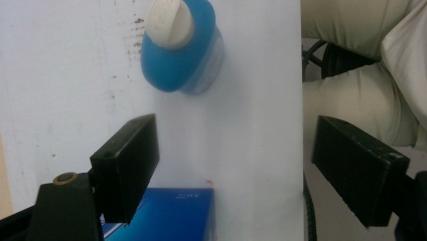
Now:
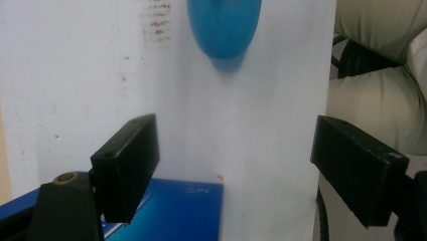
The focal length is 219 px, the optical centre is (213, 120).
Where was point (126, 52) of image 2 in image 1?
[113, 72]
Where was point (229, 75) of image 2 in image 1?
[209, 85]
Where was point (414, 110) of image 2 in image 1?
[391, 104]
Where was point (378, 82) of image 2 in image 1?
[355, 80]
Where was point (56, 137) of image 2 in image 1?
[54, 155]
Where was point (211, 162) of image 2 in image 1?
[200, 168]
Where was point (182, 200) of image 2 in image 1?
[173, 206]
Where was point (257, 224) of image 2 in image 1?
[249, 224]
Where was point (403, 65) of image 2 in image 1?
[379, 62]
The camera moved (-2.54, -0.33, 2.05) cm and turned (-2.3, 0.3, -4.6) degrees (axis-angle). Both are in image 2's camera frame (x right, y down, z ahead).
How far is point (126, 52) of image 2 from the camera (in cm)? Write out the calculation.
In image 1: (113, 72)
Lens distortion: small
With the camera's turn undone = (113, 72) rotated by (2.3, -0.3, 4.6) degrees = (115, 55)
Parallax in x = 115 − 126 = -11 px
Pixels from centre = 115 − 213 = -98 px
Depth = (focal length × move right − pixels from centre × move ahead) ÷ parallax = (219 × (-2.54) − (-98) × 2.05) ÷ (-11) = (-556.26 − (-200.9)) ÷ (-11) = -355.36 ÷ (-11) = 32.3 cm
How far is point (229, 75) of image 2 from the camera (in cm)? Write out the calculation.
In image 1: (209, 85)
Lens distortion: small
With the camera's turn undone = (209, 85) rotated by (2.3, -0.3, 4.6) degrees = (211, 76)
Parallax in x = 211 − 229 = -18 px
Pixels from centre = 211 − 213 = -2 px
Depth = (focal length × move right − pixels from centre × move ahead) ÷ parallax = (219 × (-2.54) − (-2) × 2.05) ÷ (-18) = (-556.26 − (-4.1)) ÷ (-18) = -552.16 ÷ (-18) = 30.7 cm
